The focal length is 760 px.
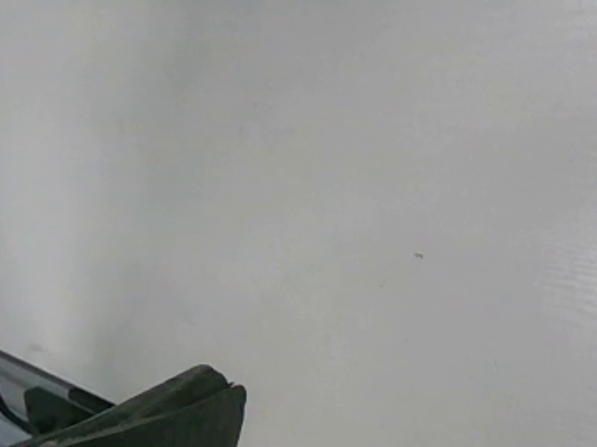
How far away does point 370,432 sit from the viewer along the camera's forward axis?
1.185ft

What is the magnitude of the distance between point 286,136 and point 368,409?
5.31 inches

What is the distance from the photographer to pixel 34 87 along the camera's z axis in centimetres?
56.2

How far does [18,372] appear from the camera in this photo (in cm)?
68.5

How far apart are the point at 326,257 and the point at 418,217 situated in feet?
0.209

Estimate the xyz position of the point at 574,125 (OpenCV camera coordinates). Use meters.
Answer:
(0.095, -0.034, 0.251)

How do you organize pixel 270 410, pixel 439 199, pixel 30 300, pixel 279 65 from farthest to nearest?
pixel 30 300 → pixel 270 410 → pixel 279 65 → pixel 439 199

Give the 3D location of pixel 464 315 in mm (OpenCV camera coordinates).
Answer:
(68, 38, 304)

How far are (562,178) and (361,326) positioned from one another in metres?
0.131

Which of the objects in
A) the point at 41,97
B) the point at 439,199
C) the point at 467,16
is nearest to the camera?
the point at 467,16

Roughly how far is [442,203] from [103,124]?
0.875 feet

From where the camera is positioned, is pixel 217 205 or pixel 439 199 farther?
pixel 217 205

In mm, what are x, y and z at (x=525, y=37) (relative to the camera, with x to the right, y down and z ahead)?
(80, -65, 261)

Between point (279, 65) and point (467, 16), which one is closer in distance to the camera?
point (467, 16)

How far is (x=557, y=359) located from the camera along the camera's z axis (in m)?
0.271

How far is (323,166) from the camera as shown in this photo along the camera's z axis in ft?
1.161

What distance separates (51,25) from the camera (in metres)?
0.527

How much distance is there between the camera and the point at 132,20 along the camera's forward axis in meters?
0.453

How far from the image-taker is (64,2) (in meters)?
0.509

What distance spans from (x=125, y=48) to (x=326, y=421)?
239 mm

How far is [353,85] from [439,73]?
47 millimetres

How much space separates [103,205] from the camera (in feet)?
1.709

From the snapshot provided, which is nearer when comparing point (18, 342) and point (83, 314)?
point (83, 314)
